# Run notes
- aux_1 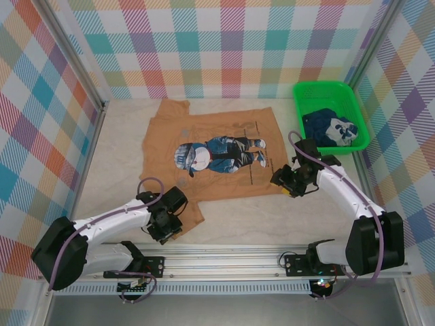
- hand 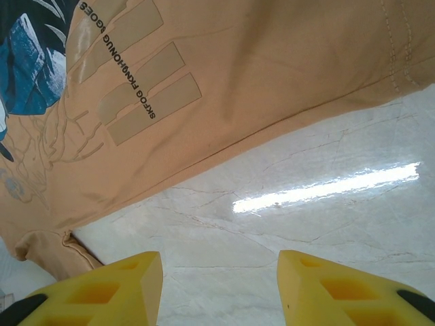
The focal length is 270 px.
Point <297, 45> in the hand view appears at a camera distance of 135 millimeters.
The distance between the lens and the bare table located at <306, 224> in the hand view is 178 millimeters.
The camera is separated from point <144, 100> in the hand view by 194 millimeters.
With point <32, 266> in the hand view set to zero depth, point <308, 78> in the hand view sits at -312 millimeters.
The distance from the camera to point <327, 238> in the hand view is 174 millimeters.
